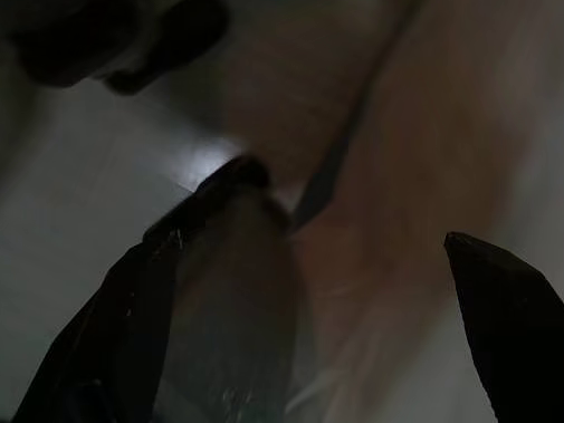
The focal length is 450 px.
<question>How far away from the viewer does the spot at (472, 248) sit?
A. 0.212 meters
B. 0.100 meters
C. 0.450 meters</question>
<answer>B.</answer>
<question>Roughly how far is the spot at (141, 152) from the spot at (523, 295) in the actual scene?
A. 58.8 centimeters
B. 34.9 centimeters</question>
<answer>A.</answer>
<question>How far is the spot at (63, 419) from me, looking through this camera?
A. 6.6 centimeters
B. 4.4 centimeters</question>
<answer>A.</answer>
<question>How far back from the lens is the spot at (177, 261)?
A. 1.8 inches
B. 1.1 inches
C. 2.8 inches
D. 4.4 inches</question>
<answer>D.</answer>
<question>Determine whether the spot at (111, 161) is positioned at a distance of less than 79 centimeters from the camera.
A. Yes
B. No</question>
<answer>A.</answer>
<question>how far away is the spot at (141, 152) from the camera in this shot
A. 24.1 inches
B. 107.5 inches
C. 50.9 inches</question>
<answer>A.</answer>
